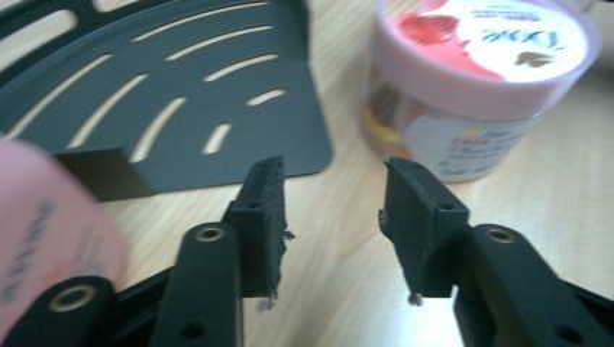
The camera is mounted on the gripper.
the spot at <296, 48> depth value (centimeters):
24.2
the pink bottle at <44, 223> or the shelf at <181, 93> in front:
pink bottle
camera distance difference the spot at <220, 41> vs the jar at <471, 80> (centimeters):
12.6
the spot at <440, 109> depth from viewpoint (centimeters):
13.5
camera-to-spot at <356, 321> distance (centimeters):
13.3
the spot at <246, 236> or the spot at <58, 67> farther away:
spot at <58, 67>
